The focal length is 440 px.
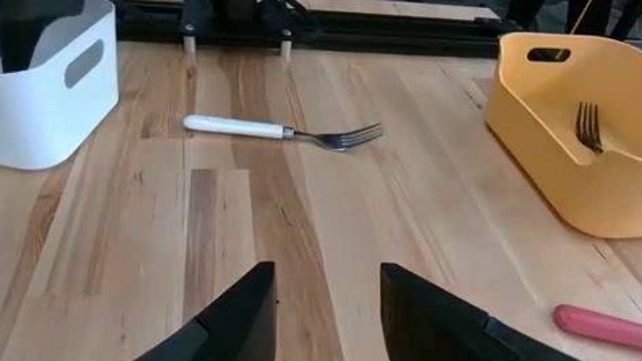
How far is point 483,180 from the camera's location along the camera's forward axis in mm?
382

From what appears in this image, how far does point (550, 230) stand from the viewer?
345mm

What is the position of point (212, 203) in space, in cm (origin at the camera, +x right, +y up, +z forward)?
(-7.8, -1.7, 31.1)

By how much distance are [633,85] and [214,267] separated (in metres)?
0.419

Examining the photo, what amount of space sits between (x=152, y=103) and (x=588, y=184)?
359 millimetres

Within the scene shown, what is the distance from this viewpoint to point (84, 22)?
35.3 cm

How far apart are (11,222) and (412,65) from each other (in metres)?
0.438

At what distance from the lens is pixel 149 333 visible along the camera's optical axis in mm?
229

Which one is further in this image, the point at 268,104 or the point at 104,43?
the point at 268,104

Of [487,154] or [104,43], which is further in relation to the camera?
[487,154]

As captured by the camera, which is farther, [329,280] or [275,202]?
[275,202]

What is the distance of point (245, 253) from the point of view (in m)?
0.281

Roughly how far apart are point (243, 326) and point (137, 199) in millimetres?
262

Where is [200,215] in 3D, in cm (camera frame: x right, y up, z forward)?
(-8.4, -2.5, 30.0)

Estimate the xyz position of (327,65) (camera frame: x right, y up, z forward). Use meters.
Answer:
(0.006, 0.129, 0.504)

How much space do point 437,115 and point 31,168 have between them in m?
0.362

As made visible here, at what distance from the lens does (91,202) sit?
0.962ft

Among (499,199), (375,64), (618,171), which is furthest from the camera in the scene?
(375,64)

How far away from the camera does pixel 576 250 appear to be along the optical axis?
1.086ft

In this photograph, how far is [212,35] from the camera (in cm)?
47.7

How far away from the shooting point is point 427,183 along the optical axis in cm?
36.7

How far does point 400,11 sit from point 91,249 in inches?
21.99

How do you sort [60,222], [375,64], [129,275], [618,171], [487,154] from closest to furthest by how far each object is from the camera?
[129,275], [60,222], [618,171], [487,154], [375,64]
